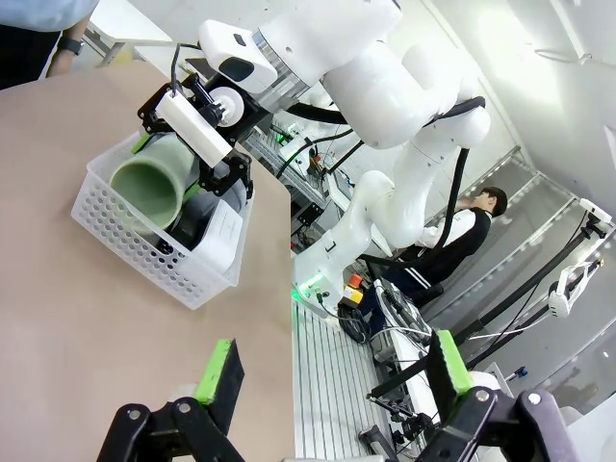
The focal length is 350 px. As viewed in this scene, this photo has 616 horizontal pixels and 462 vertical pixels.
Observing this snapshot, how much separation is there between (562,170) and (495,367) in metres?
3.323

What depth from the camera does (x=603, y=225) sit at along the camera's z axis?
48.1 centimetres

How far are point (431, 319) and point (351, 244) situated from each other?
10.949 ft

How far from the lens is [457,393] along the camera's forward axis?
0.104 metres

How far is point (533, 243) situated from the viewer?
326.5 cm

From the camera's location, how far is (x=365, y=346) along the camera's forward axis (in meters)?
1.128

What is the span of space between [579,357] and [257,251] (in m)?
3.131

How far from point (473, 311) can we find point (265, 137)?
9.581 ft

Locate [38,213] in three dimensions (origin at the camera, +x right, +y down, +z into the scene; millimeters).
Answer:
(-322, -31, 346)

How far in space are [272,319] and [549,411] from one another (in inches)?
20.83

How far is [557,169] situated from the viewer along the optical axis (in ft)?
10.561

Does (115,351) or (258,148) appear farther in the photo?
(258,148)

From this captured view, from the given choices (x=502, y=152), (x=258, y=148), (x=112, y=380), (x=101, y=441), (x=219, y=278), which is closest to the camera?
(x=101, y=441)

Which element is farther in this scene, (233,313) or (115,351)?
(233,313)

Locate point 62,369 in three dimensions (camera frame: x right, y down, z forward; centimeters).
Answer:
(-22.7, 12.5, 26.3)

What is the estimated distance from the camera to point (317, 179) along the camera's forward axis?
242.7 cm

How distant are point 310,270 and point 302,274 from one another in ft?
0.091

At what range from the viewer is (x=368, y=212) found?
93.7 cm

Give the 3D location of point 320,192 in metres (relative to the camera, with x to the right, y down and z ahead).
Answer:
(0.135, -0.304, 2.264)

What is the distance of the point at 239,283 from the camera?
580mm

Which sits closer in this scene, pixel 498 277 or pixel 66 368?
pixel 66 368

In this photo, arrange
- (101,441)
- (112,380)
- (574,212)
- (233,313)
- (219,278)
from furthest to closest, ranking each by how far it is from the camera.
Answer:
(574,212) > (233,313) > (219,278) > (112,380) > (101,441)

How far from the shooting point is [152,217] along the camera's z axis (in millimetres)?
383
